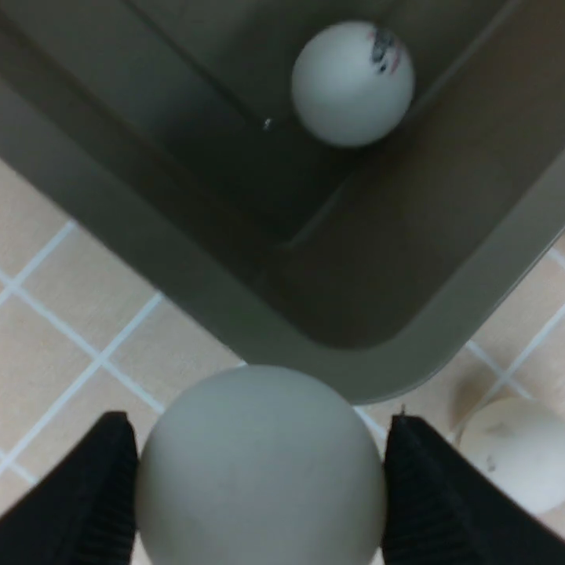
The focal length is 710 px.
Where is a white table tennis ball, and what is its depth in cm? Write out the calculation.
Position in the image: (260, 475)
Opposite edges: (140, 465), (380, 465)
Size in pixels = 380 − 140 = 240 px
Real size ≈ 3.7 cm
Depth = focal length × real size / size in pixels = 710 × 3.7 / 240 = 10.9 cm
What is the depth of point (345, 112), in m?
0.23
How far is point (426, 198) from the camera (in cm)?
21.0
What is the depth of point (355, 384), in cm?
17.1
